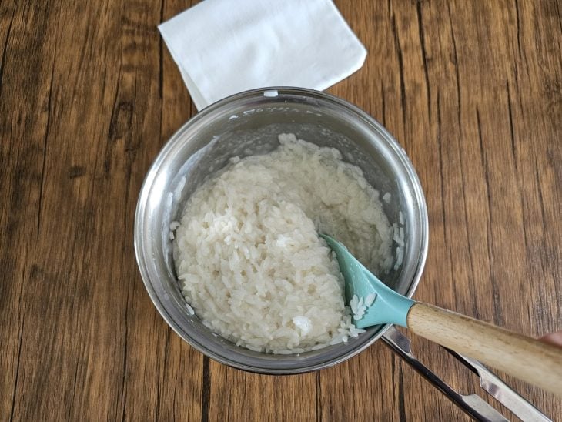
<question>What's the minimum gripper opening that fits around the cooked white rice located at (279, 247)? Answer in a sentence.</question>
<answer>For the cooked white rice located at (279, 247), the width is 13.8cm.</answer>
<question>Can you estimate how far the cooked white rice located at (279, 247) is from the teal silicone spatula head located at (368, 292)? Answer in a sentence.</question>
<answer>Between the teal silicone spatula head located at (368, 292) and the cooked white rice located at (279, 247), the distance is 6.4cm.</answer>
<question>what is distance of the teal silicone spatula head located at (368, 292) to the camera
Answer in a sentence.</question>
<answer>The z-distance from the camera to the teal silicone spatula head located at (368, 292) is 46.4cm.</answer>
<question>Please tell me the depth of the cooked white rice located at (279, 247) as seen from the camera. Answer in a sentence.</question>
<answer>The distance from the camera to the cooked white rice located at (279, 247) is 49.0cm.</answer>
